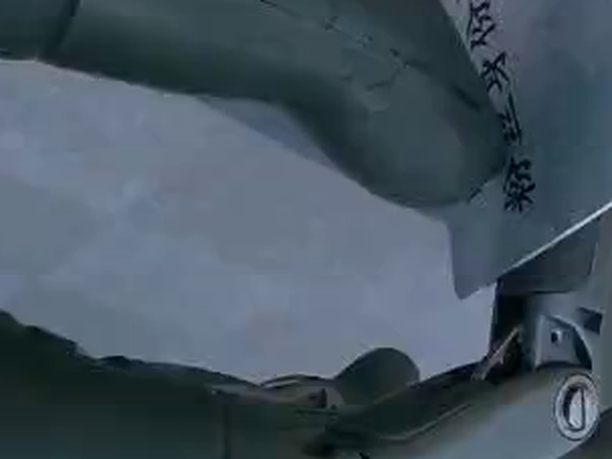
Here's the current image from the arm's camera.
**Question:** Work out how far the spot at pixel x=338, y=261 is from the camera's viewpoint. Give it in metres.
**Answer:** around 2.099 metres

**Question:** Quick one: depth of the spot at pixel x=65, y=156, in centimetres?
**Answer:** around 184.2 centimetres

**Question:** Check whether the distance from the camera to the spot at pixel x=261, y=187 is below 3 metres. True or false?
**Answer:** true

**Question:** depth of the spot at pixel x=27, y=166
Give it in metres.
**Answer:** around 1.905 metres

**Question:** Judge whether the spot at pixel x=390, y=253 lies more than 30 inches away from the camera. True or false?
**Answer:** true

